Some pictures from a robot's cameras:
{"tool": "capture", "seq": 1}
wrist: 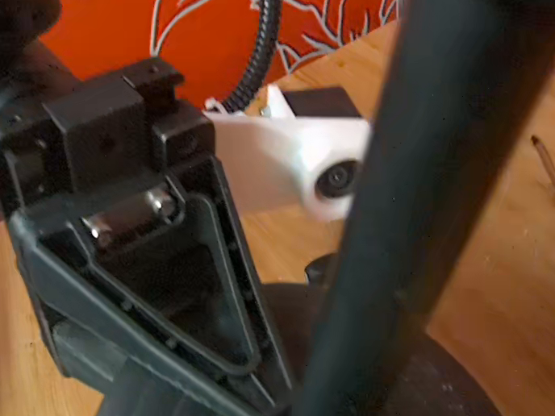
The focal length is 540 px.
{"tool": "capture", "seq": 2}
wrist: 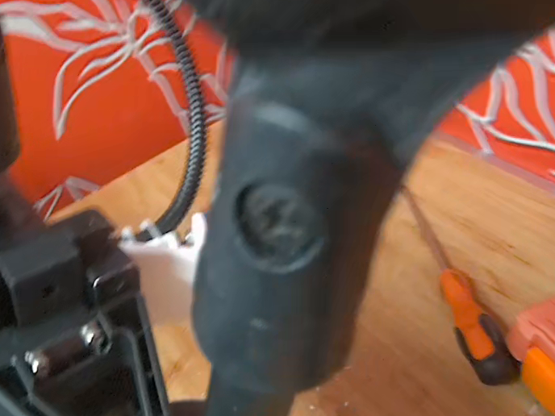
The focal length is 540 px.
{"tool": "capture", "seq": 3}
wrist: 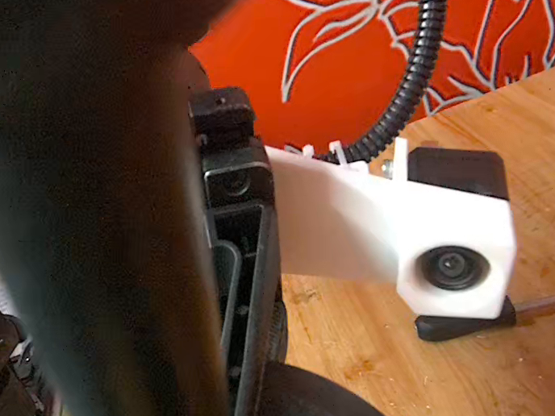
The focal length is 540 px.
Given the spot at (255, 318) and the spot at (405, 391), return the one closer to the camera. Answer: The spot at (255, 318).
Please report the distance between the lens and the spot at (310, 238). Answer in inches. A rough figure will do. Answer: 8 inches.
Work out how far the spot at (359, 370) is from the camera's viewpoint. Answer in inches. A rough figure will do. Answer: 18 inches.
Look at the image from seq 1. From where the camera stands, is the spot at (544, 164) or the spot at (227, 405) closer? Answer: The spot at (227, 405).
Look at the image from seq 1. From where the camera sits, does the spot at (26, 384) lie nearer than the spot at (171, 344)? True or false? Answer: False.
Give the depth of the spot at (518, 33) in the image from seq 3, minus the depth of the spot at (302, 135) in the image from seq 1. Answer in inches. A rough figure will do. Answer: 22 inches.
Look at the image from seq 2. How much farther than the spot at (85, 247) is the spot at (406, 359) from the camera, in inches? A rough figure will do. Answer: 11 inches.
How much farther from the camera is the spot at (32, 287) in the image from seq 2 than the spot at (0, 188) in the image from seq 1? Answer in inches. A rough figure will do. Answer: 1 inch.
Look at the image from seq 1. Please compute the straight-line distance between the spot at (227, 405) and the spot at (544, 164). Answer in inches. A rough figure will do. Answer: 20 inches.
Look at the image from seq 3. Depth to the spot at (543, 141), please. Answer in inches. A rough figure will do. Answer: 25 inches.
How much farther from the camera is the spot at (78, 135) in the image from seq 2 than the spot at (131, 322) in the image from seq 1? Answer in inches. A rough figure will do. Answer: 24 inches.
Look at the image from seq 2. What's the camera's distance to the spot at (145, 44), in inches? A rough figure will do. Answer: 30 inches.
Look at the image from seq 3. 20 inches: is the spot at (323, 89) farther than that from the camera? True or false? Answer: True.
